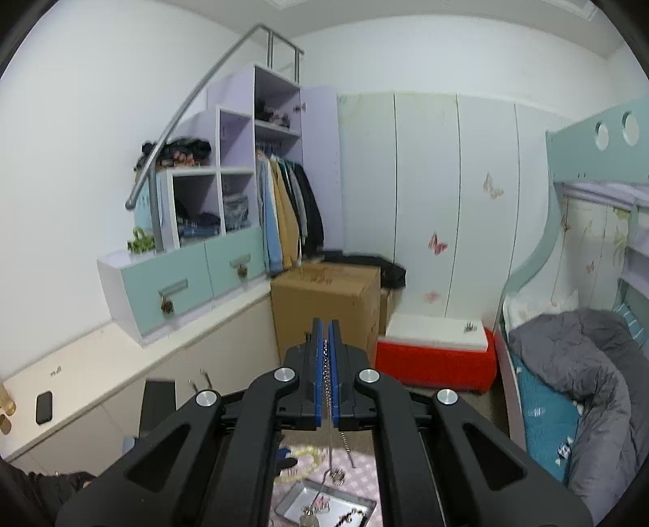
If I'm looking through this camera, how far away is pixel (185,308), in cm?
Around 84.8 cm
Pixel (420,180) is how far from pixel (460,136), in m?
Around 0.396 m
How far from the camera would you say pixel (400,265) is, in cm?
Around 157.5 cm
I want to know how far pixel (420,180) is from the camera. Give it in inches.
Around 54.1 in
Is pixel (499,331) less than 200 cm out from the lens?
Yes
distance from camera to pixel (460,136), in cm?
Around 118.5 cm
